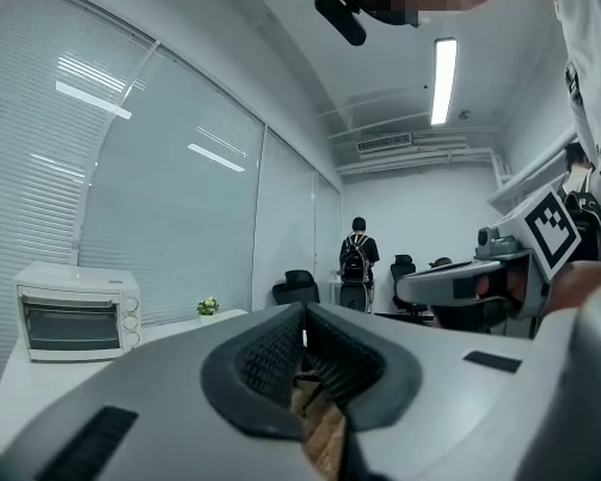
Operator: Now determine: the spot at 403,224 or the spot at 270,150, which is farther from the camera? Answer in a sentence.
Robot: When the spot at 403,224 and the spot at 270,150 are compared by camera distance, the farther is the spot at 403,224.
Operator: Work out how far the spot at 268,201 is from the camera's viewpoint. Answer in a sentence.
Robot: The depth of the spot at 268,201 is 4.9 feet.
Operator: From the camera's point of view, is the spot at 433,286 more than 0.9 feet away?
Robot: no
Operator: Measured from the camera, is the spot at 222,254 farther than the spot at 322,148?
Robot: no
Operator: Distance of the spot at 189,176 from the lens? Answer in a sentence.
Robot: The range from the camera to the spot at 189,176 is 2.9 feet.
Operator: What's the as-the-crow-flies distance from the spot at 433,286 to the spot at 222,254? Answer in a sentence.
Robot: The spot at 433,286 and the spot at 222,254 sit about 3.8 feet from each other.
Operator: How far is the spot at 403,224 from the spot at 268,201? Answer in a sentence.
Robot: The vector from the spot at 403,224 to the spot at 268,201 has a length of 8.1 feet.
